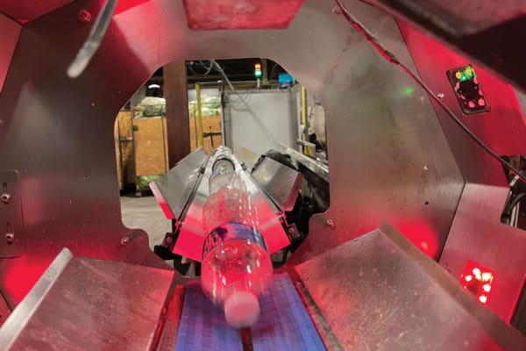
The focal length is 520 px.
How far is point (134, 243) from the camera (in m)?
0.513
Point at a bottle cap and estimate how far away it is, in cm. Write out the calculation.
Location: (241, 309)
Endpoints: (234, 326), (249, 292)
Apparent span = sqrt((249 - 234)^2 + (326 - 292)^2) = 37 px
Real span ≈ 2.9 cm
Depth = focal length * real span / apparent span = 520 * 2.9 / 37 = 40.8 cm
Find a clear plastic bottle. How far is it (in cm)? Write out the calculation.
Location: (232, 248)
Endpoints: (222, 159), (243, 325)
Apparent span = sqrt((243 - 222)^2 + (325 - 159)^2) = 167 px
Real span ≈ 15.0 cm
Depth = focal length * real span / apparent span = 520 * 15.0 / 167 = 46.7 cm
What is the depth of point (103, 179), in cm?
50.0
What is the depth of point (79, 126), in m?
0.485
